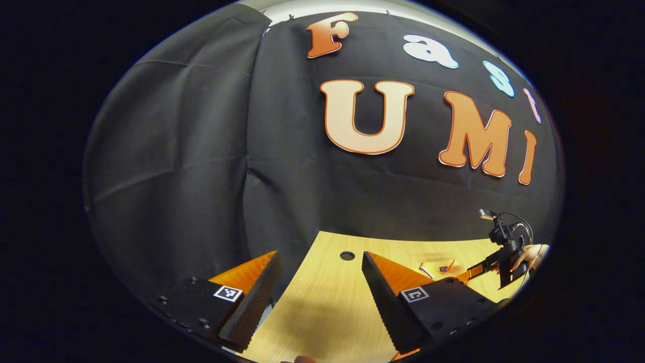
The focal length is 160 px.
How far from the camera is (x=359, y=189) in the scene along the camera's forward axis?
623mm

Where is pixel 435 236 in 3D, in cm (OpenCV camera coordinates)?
(51.6, 26.3, 57.8)

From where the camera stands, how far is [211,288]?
0.198 ft

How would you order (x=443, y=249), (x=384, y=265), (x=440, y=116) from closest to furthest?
(x=384, y=265) → (x=440, y=116) → (x=443, y=249)

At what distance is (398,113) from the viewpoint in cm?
45.1

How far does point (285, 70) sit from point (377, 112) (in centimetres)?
42.8

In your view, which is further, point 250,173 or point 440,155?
point 250,173

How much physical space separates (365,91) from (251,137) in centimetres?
46.6

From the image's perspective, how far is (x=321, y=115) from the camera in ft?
1.868

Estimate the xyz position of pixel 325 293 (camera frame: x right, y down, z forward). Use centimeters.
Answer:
(0.6, 34.9, 36.6)

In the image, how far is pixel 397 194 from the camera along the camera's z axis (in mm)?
571

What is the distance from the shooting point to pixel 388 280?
0.088 meters

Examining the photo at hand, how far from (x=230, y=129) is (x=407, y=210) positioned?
2.485 ft

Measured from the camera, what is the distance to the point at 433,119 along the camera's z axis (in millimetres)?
411

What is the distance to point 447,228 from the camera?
54.7 cm

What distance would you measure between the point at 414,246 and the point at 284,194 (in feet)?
1.977

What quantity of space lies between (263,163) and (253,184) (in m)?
0.103

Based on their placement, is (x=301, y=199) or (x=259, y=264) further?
(x=301, y=199)

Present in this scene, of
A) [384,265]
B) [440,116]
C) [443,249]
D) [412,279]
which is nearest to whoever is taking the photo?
[412,279]

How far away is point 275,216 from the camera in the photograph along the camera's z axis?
2.128 ft

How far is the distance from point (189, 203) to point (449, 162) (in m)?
0.877

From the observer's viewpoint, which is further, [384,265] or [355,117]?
[355,117]

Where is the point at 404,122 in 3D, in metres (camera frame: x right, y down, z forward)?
(0.278, -0.243, 0.459)
